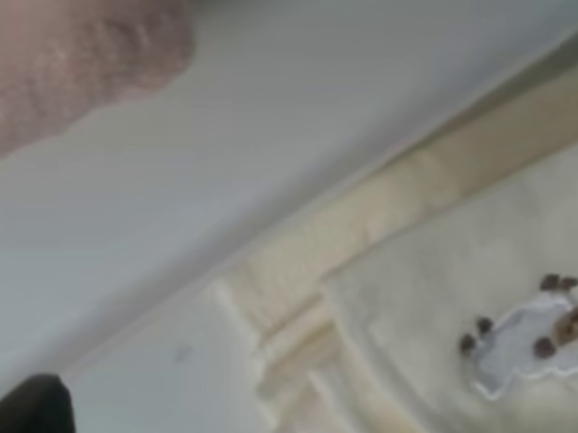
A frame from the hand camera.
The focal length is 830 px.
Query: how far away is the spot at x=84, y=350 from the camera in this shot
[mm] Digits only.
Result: 194
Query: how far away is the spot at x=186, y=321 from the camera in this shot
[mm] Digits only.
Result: 200
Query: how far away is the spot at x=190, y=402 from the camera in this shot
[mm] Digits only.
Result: 205
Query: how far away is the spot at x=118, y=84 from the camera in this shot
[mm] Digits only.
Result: 128
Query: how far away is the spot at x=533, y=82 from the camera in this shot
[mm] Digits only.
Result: 208
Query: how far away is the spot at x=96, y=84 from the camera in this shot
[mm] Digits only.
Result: 126
